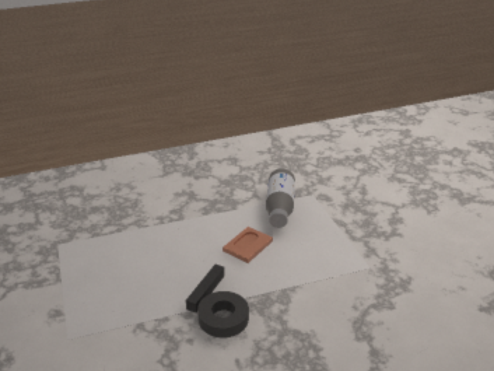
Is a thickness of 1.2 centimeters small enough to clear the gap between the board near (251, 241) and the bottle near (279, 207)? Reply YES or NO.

YES

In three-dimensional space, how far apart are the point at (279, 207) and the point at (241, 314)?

23.0 centimeters

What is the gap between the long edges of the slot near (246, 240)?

2.5 centimeters

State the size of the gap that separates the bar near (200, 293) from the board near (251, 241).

4.4 centimeters

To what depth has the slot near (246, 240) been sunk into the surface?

0.5 centimeters

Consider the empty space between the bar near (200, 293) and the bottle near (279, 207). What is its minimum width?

13.0 centimeters

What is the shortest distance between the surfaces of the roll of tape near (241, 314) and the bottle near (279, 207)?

17.3 centimeters

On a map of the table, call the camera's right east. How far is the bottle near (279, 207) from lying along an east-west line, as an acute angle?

84°

